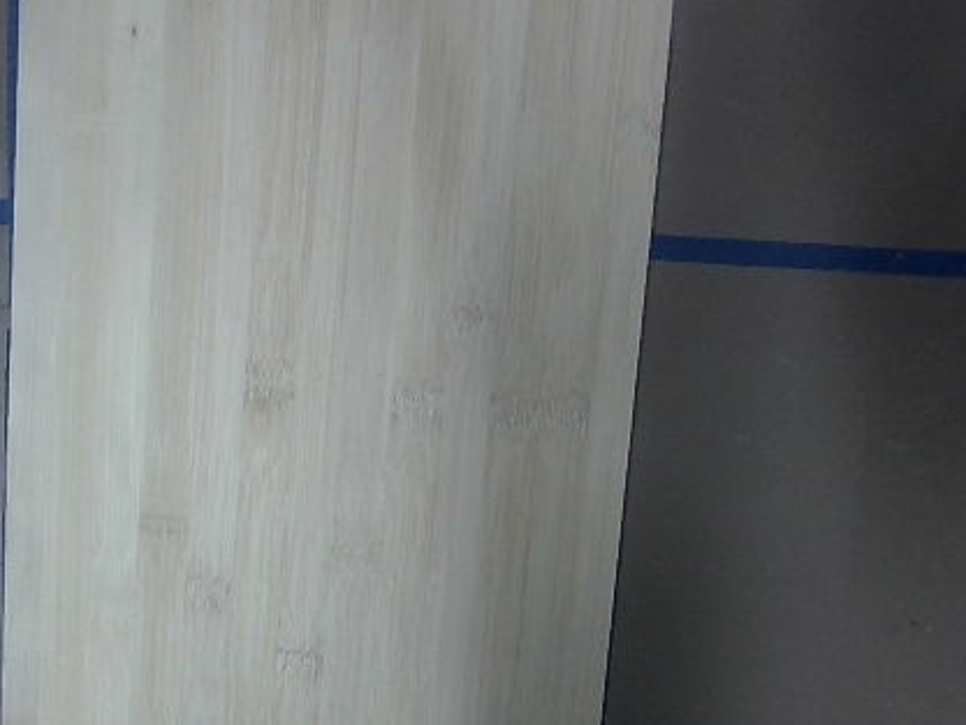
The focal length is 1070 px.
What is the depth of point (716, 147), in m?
0.412
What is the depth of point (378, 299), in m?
0.413
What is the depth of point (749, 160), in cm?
41.2
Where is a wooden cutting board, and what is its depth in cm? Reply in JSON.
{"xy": [332, 216], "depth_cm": 40.9}
